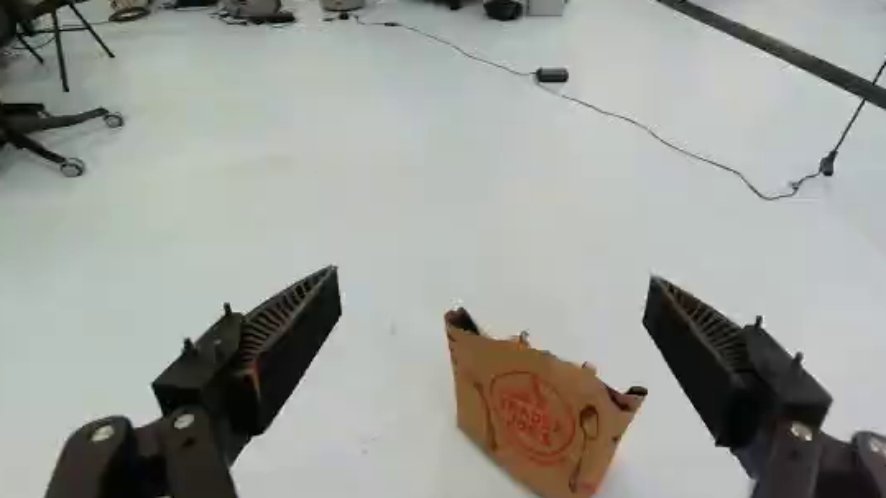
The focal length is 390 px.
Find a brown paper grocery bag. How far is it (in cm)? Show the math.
Position in the image: (531, 426)
Edge pixels: (454, 382), (613, 457)
Size in the image = sqrt((613 - 454)**2 + (457 - 382)**2) = 176 px
Actual size ~ 32.8 cm
Depth = focal length * actual size / size in the image = 390 * 32.8 / 176 = 72.7 cm
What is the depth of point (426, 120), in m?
1.876
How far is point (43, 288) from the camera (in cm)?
110.7
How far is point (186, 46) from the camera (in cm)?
249.2
